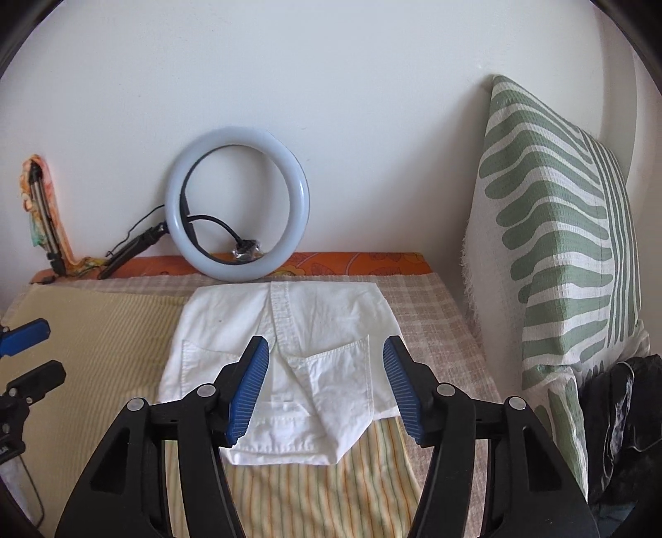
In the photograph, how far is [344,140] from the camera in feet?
1.186

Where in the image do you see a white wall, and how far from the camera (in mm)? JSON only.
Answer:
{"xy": [331, 83], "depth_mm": 301}

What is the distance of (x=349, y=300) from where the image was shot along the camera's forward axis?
31.3 cm

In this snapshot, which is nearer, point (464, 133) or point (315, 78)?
point (315, 78)

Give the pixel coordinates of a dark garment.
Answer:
(621,414)

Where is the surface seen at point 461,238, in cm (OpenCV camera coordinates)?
(29.1, -8.0, 48.8)

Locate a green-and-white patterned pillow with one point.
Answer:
(559, 248)

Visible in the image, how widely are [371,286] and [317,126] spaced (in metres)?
0.257

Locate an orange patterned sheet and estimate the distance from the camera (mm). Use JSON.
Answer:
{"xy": [352, 263], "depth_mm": 468}

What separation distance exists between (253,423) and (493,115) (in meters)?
0.538

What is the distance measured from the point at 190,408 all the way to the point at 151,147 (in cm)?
45.0

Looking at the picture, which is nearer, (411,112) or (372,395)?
(372,395)

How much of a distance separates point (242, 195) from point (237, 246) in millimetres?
89

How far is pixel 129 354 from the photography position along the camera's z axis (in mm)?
262

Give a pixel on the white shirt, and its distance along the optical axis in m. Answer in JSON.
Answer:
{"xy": [290, 331], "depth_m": 0.283}

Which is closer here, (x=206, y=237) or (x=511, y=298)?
(x=511, y=298)

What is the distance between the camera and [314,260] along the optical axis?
46.7cm

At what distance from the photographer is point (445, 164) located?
389 mm

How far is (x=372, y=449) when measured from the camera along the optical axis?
204 millimetres

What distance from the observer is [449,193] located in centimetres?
42.4

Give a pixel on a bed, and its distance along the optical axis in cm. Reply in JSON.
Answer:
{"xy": [447, 327], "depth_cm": 33.9}

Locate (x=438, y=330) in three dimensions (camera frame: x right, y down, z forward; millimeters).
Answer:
(162, 78, 336)

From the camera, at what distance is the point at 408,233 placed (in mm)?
477
